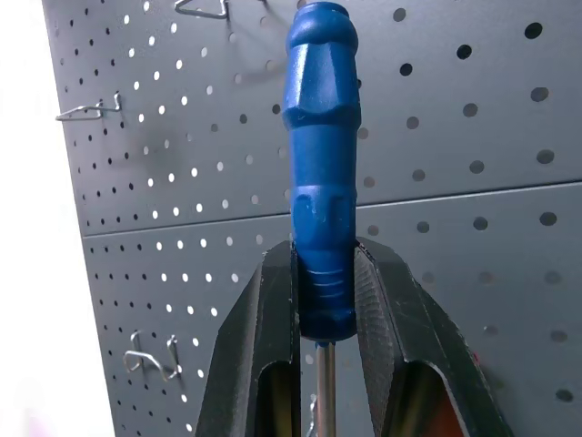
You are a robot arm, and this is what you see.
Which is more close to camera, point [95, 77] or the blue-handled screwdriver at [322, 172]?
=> The blue-handled screwdriver at [322, 172]
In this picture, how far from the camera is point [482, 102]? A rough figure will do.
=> 171 millimeters
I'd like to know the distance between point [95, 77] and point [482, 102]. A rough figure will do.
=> 314 millimeters
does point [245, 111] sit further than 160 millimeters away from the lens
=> Yep
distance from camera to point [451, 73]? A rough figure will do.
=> 176 millimeters
